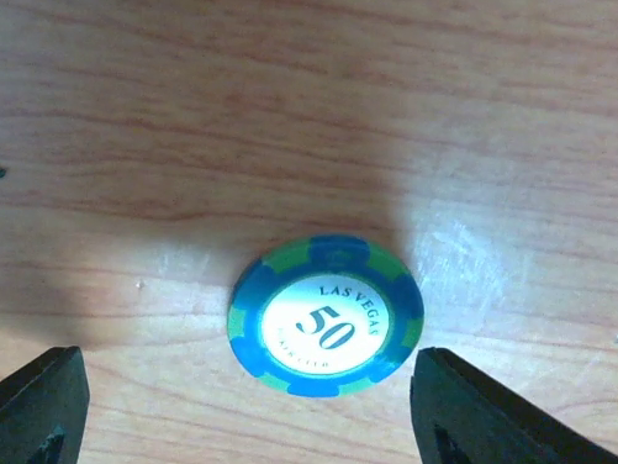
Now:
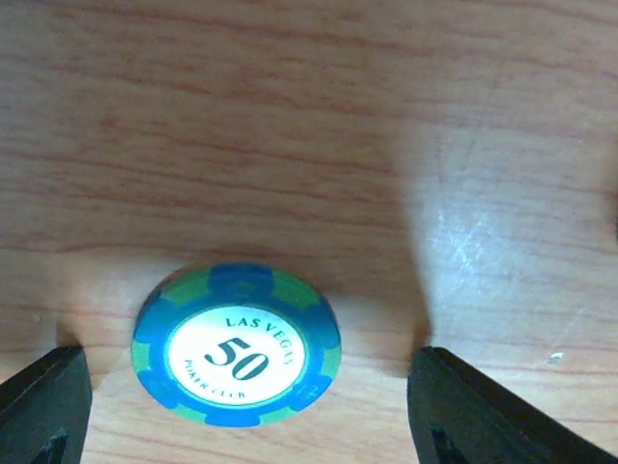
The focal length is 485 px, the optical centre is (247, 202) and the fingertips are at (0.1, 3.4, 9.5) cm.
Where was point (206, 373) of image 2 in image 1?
[294, 341]
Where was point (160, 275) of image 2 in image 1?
[262, 244]
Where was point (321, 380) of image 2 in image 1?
[401, 352]
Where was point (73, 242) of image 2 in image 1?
[184, 210]
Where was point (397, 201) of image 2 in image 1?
[488, 179]
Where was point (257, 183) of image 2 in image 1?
[360, 158]
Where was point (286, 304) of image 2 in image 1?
[378, 274]
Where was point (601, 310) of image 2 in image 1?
out of view
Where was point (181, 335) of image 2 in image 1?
[277, 302]
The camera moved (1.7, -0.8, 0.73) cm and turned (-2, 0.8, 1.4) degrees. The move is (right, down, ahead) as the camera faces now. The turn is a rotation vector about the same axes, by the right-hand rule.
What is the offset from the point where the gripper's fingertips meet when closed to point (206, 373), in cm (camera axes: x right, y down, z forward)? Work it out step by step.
In image 1: (294, 341)
Lens distortion: small
With the camera's turn undone = (294, 341) rotated by (2, -0.8, -1.4) degrees = (290, 322)
Disparity in x = 290 - 206 = 84 px
Pixels from centre = 290 - 247 = 43 px
Depth = (focal length · move right - pixels from centre · move ahead) / disparity = (485 · 1.7 - 43 · 0.73) / 84 = (824.5 - 31.39) / 84 = 793.11 / 84 = 9.4 cm
Right of the camera = (x - centre x) · depth / focal length = (206 - 247) · 9.4 / 485 = -0.8 cm
Down from the camera = (y - centre y) · depth / focal length = (373 - 202) · 9.4 / 485 = 3.3 cm
From the fingertips = (right, down, depth) - fingertips = (-0.8, 3.3, 9.4) - (0.1, 3.4, 9.5) = (-0.9, -0.1, -0.1) cm
Between the fingers? yes
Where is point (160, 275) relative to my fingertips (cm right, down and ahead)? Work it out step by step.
In image 1: (262, 244)
Lens distortion: small
With the camera's turn undone = (262, 244) rotated by (2, -0.8, -1.4) degrees = (256, 227)
Disparity in x = 256 - 160 = 96 px
Pixels from centre = 256 - 247 = 9 px
Depth = (focal length · move right - pixels from centre · move ahead) / disparity = (485 · 1.7 - 9 · 0.73) / 96 = (824.5 - 6.57) / 96 = 817.93 / 96 = 8.5 cm
Right of the camera = (x - centre x) · depth / focal length = (160 - 247) · 8.5 / 485 = -1.5 cm
Down from the camera = (y - centre y) · depth / focal length = (275 - 202) · 8.5 / 485 = 1.3 cm
From the fingertips = (right, down, depth) - fingertips = (-1.5, 1.3, 8.5) - (0.1, 3.4, 9.5) = (-1.6, -2.1, -1.0) cm
Between the fingers? no
